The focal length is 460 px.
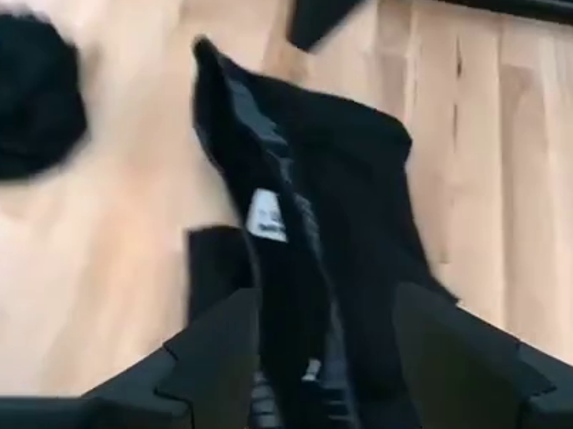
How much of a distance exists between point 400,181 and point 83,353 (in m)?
0.280

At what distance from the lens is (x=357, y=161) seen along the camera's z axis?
386 mm

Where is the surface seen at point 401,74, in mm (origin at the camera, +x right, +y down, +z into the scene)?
(111, -135, 448)

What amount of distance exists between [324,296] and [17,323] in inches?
9.02

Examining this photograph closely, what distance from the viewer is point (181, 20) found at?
476mm

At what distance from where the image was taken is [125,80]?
44.2 centimetres

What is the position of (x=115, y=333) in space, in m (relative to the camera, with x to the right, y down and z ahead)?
(-0.127, 0.089, 0.342)

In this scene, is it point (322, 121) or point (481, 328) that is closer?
point (481, 328)

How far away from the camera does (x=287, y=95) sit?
406mm

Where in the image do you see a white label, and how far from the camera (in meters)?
[268, 220], 0.334 meters

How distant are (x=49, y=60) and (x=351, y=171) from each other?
0.267 metres

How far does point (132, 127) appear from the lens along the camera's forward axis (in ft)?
1.388

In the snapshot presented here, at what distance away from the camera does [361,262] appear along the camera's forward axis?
1.143 feet

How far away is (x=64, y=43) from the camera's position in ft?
1.341

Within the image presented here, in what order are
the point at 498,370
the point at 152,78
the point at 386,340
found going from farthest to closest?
the point at 152,78 → the point at 386,340 → the point at 498,370

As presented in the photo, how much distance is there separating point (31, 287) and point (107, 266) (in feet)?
0.188

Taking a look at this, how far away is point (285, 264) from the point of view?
1.057ft

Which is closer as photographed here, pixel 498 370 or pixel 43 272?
pixel 498 370
